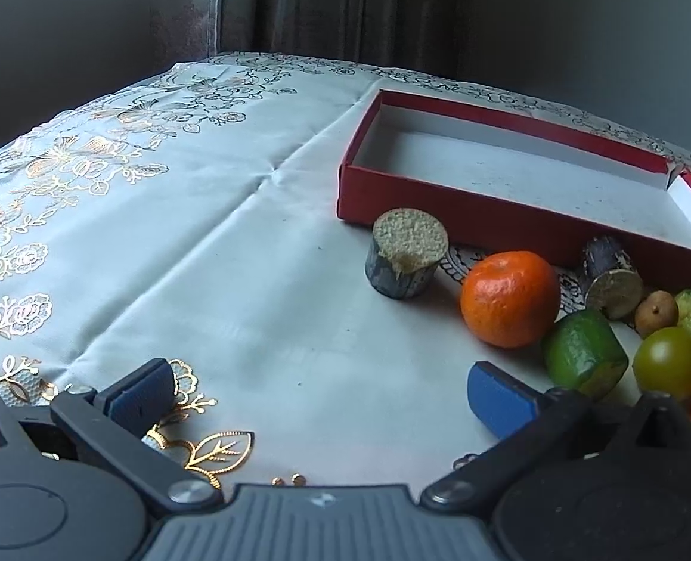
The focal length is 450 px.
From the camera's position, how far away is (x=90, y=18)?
60.7 cm

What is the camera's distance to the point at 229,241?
23.1 cm

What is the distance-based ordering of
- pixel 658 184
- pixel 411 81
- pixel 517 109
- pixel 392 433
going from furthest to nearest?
pixel 411 81 > pixel 517 109 > pixel 658 184 > pixel 392 433

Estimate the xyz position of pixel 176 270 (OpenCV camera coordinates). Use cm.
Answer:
(-8.3, -0.4, 20.7)

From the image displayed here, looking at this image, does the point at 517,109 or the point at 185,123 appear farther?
the point at 517,109

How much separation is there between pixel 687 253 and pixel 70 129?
502 mm

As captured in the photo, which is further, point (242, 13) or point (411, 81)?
point (242, 13)

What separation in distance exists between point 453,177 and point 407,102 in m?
0.107

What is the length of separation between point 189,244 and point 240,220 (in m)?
0.035

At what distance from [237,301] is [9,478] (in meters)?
0.147

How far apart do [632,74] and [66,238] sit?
1260 millimetres

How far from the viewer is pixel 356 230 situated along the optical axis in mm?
250

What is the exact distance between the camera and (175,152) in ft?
1.031

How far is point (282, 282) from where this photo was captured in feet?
0.685

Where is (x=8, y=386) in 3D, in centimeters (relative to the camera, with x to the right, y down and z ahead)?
(-13.2, 4.4, 13.5)

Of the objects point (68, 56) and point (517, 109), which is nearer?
point (517, 109)

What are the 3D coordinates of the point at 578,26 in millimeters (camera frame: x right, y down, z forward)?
(642, -672, 937)

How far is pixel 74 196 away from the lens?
0.253m

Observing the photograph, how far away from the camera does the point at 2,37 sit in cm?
50.3

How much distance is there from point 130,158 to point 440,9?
3.725 ft

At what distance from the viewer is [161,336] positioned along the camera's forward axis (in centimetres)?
17.2

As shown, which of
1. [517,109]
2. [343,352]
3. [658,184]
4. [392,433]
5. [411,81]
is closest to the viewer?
[392,433]

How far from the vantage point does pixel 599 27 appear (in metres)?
0.899
